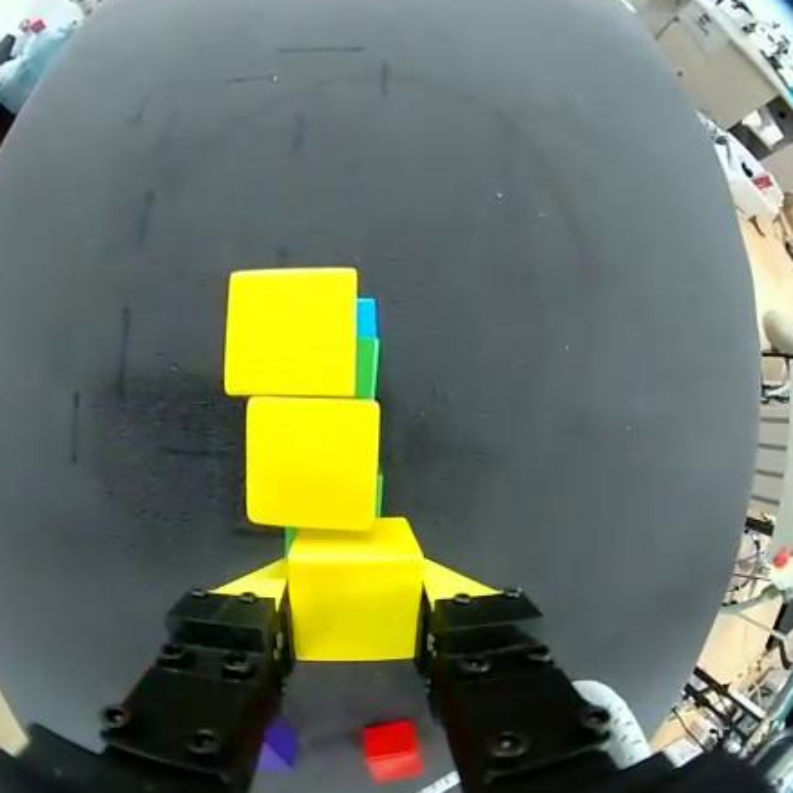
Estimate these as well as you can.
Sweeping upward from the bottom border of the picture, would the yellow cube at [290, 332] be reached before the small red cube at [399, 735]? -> no
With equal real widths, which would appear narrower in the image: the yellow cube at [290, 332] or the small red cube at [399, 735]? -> the small red cube
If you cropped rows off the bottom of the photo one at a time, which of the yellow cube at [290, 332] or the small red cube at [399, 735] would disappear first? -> the small red cube
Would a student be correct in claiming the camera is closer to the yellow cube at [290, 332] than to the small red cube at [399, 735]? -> yes
